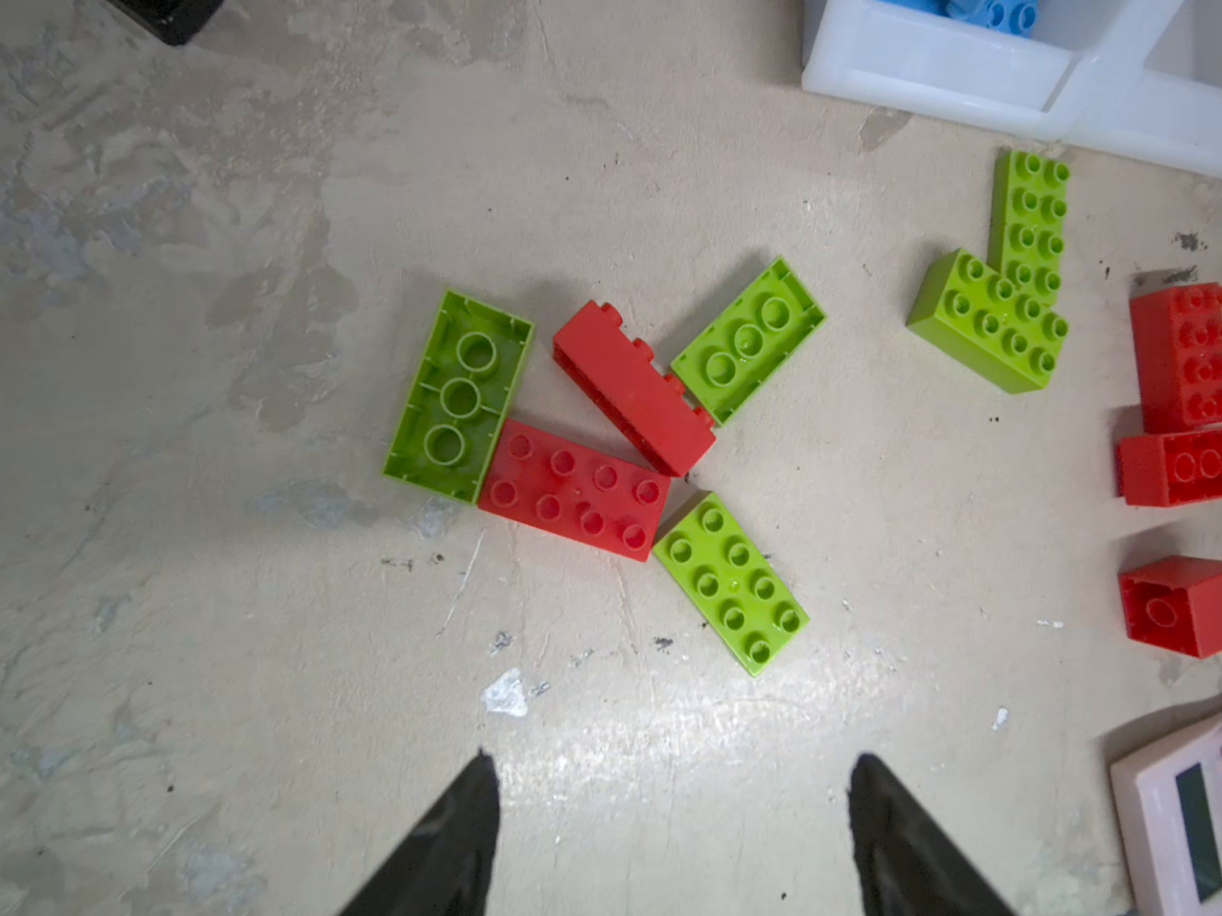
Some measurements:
I'm curious how long the lime green brick at pixel (474, 355) is. (Unit: centimeters) Leave out the unit.
6.4
Estimate the distance from the camera to the lime green brick at pixel (474, 355). (Unit: centimeters) Leave out the unit.
19.5
